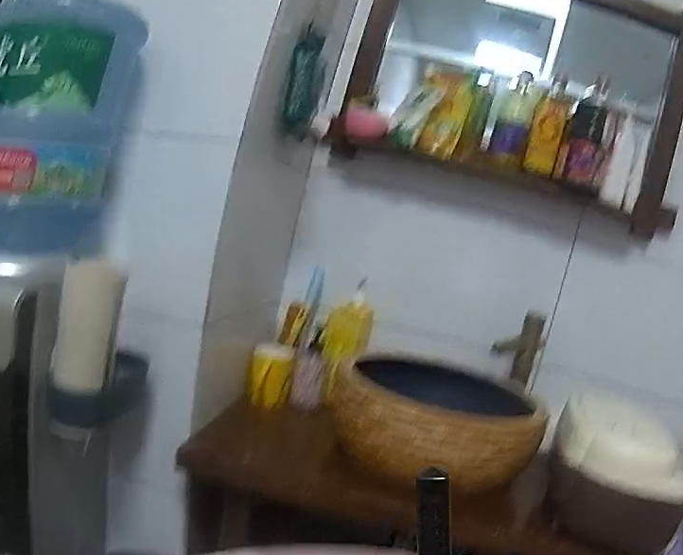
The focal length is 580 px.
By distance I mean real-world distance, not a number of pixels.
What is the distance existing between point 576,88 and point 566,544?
35.34 inches

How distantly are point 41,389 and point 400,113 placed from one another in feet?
2.723

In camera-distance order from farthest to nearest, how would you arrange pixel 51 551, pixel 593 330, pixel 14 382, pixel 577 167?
pixel 593 330 → pixel 577 167 → pixel 51 551 → pixel 14 382

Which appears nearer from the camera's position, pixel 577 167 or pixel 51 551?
pixel 51 551

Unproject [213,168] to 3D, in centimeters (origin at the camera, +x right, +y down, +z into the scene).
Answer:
(-20.3, -17.8, 89.7)

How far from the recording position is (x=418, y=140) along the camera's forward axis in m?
1.145

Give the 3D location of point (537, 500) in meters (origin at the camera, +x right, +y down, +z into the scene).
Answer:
(0.334, 0.375, 0.895)

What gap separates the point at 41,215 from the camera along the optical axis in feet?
2.477

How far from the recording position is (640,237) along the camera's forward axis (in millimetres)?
1140

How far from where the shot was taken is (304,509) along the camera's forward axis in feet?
2.882

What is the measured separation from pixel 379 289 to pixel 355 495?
53.5 cm

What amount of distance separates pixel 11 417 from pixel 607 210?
1109 millimetres

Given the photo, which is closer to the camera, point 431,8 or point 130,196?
point 130,196

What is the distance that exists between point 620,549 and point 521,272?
630 millimetres

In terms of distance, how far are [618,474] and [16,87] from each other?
1008mm

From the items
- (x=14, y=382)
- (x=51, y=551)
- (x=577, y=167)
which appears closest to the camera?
(x=14, y=382)

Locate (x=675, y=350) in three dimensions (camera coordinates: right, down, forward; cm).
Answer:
(74.3, 13.3, 114.1)

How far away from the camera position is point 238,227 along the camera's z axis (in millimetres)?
974

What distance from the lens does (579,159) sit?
3.452 feet

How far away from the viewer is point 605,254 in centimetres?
116.3

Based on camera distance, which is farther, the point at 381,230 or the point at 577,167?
the point at 381,230

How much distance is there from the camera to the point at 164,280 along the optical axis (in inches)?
36.39

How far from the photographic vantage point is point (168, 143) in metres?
0.908
